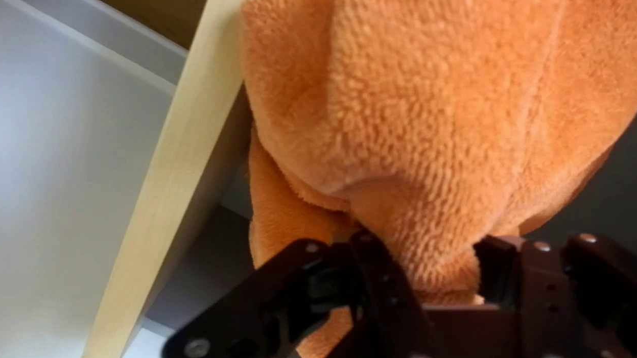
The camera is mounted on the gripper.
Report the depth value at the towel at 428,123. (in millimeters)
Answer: 102
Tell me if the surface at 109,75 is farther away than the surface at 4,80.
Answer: Yes.
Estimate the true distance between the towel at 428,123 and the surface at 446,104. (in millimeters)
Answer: 7
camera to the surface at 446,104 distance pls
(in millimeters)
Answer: 102
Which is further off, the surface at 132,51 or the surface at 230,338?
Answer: surface at 132,51
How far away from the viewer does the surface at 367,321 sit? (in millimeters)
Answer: 89
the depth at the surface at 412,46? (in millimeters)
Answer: 100
